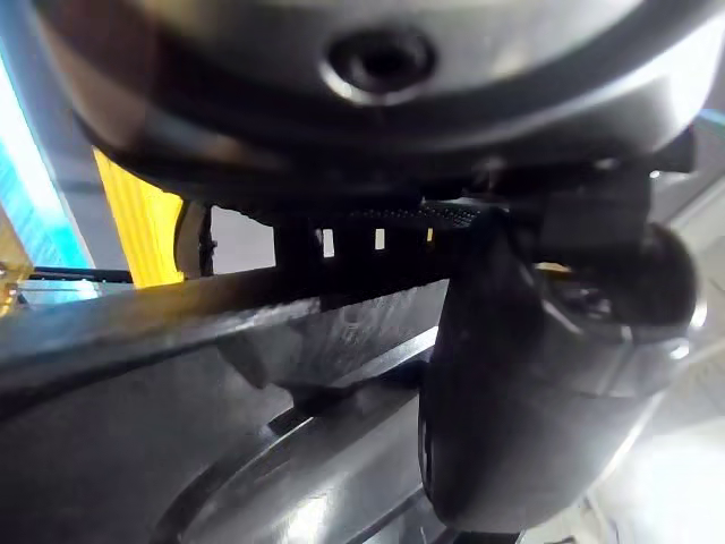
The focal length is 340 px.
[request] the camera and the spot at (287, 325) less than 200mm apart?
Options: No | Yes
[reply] Yes
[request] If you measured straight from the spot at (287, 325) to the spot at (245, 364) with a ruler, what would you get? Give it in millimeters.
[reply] 12mm
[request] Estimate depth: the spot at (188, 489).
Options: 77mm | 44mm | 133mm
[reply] 77mm
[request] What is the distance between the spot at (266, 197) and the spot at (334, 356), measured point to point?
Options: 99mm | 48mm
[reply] 48mm
